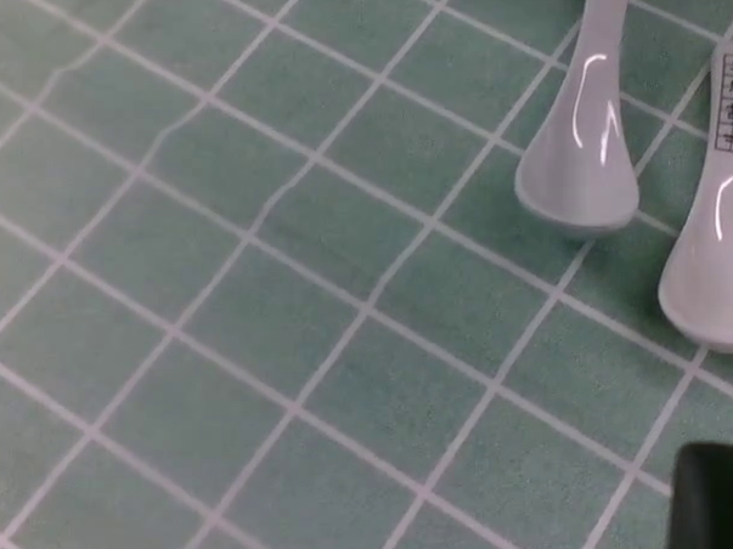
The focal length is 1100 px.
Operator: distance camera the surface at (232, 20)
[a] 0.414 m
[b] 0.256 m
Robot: [a] 0.414 m
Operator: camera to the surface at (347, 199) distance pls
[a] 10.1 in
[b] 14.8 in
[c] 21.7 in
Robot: [b] 14.8 in
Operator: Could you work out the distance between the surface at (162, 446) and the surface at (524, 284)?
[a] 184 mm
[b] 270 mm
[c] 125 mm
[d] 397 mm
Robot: [c] 125 mm
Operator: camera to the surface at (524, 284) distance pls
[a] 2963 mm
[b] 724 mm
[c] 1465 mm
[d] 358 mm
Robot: [d] 358 mm
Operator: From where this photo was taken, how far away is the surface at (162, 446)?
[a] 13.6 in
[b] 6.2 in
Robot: [a] 13.6 in
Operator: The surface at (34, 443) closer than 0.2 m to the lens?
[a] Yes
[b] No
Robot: [b] No
